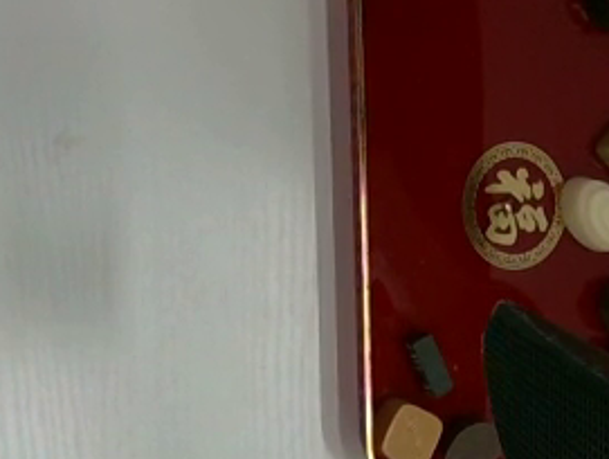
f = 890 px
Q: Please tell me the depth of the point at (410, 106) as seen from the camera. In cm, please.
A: Around 36.8 cm.
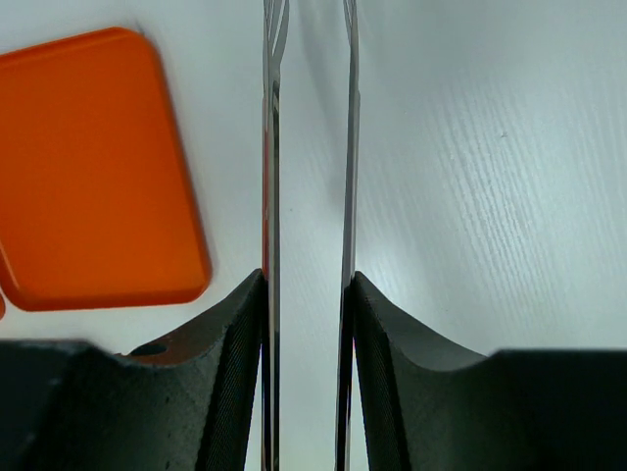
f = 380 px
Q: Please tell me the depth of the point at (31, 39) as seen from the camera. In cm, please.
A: Around 25.3 cm.
